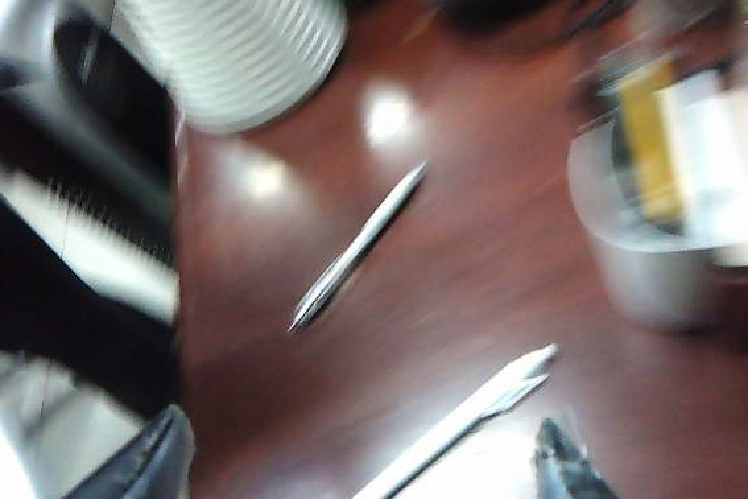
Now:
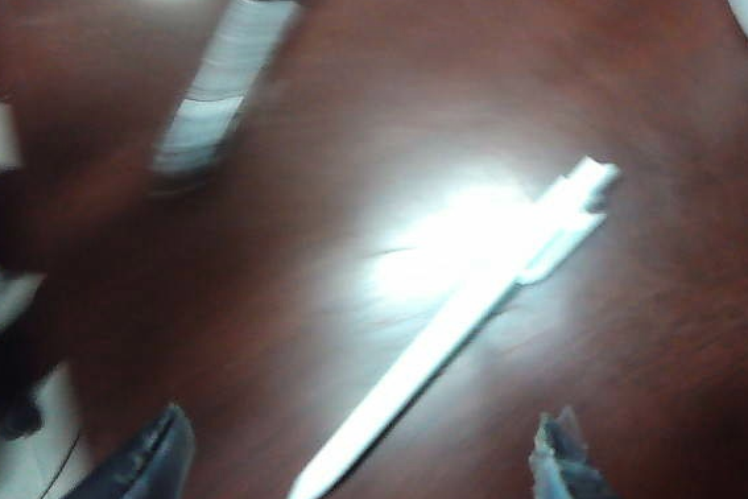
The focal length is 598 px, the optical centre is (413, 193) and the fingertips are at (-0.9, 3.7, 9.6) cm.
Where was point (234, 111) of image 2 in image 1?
[338, 282]
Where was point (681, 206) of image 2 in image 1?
[595, 377]
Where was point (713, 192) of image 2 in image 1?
[611, 373]
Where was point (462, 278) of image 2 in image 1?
[454, 407]
